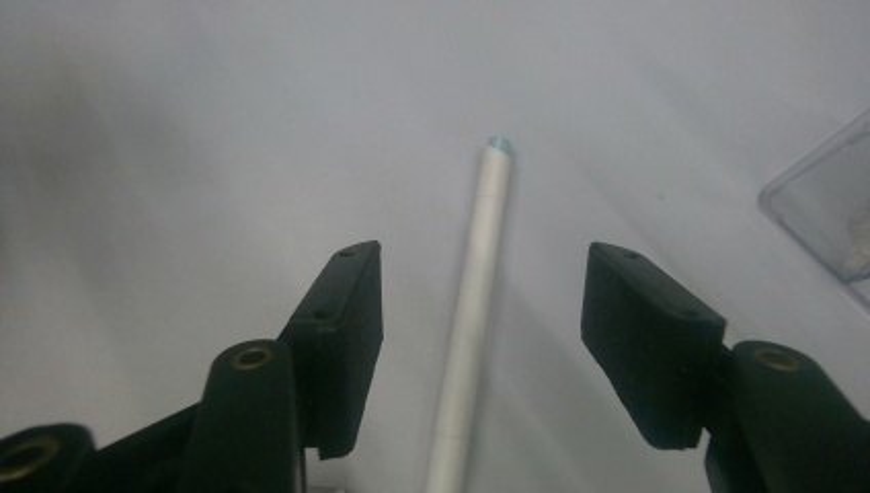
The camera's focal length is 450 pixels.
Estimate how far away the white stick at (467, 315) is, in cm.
17.7
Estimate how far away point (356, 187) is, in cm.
20.1
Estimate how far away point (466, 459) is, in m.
0.161
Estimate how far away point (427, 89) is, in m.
0.213
